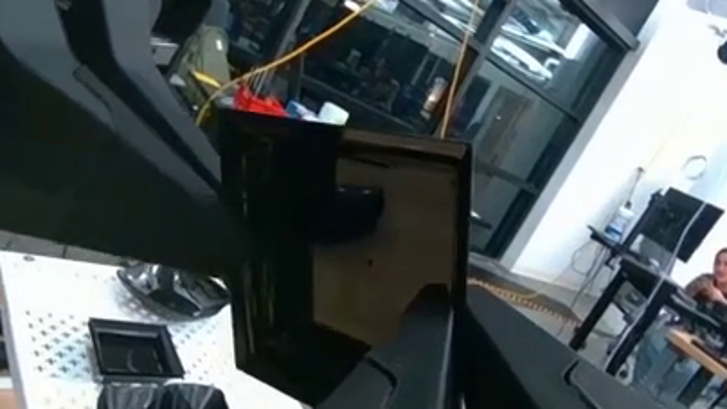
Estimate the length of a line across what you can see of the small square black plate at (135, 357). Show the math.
Real size ≈ 5.9 cm
Edges: (94, 349), (175, 349)
Size in the image = 175 − 94 = 81 px
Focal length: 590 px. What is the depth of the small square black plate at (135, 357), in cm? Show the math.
Depth = focal length × real size ÷ size in the image = 590 × 5.9 ÷ 81 = 43.0 cm
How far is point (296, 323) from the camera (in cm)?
12.5
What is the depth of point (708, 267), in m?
3.42
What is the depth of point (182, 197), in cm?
12.0
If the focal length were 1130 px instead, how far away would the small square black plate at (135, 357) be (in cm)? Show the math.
Depth = focal length × real size ÷ size in the image = 1130 × 5.9 ÷ 81 = 82.3 cm
